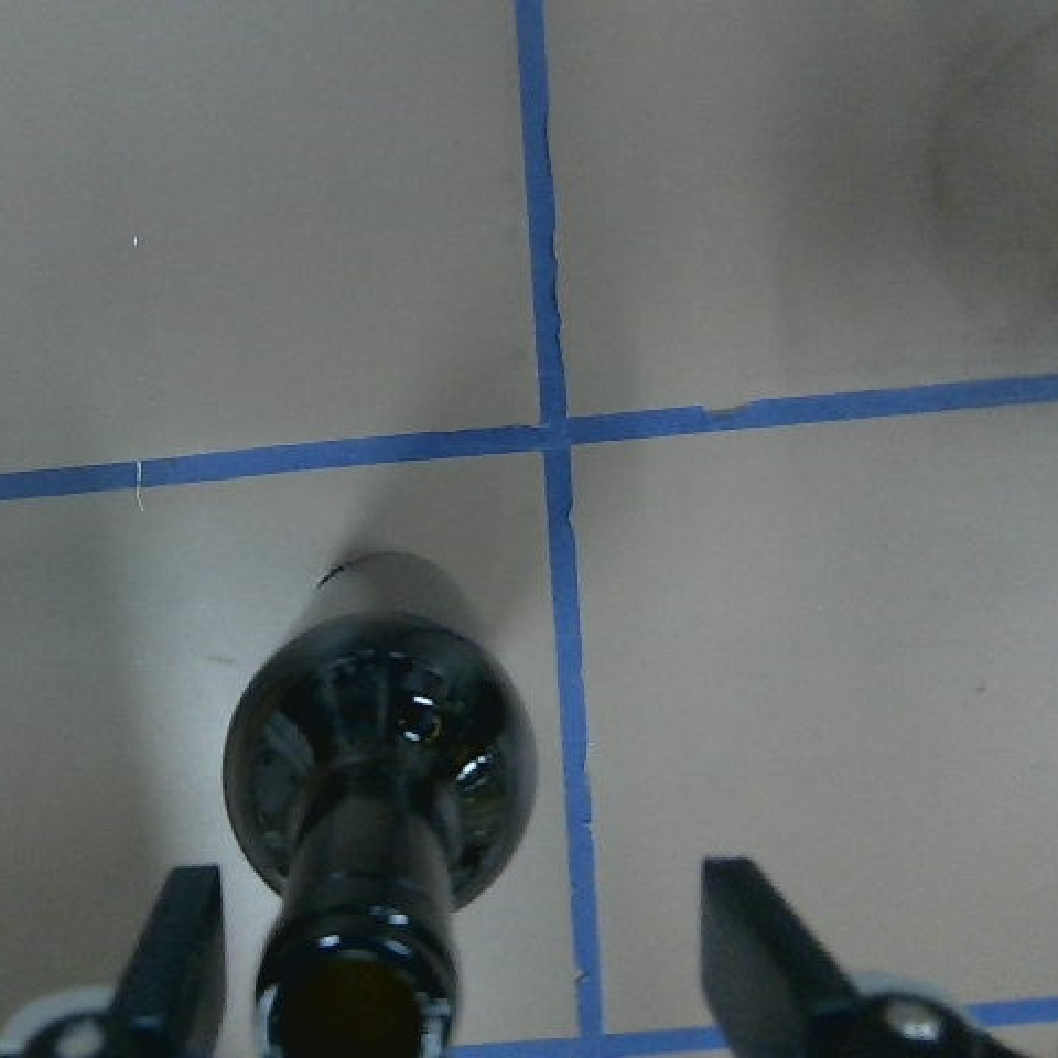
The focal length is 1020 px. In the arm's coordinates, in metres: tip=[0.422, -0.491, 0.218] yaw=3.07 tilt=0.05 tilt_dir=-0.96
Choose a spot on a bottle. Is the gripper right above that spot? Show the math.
Bottle: at (380, 748)
Spot straight below the gripper: (459, 905)
Error right in the picture ≈ -0.014 m
Error up in the picture ≈ 0.013 m
Picture right, in the arm's axes = (cos(yaw), sin(yaw)) = (cos(3.07), sin(3.07)) = (-0.997, 0.072)
Picture up, in the arm's axes = (-sin(yaw), cos(yaw)) = (-0.072, -0.997)
Move = error right · picture right + error up · picture up = -0.014 · (-0.997, 0.072) + 0.013 · (-0.072, -0.997) = (0.013, -0.014) m
New position = tip + move = (0.422, -0.491) + (0.013, -0.014) = (0.435, -0.505) m
Length of the move = √(0.013² + (-0.014)²) = 0.019 m
Lined up (within 0.02 m)? 0.019 < 0.02, so yes
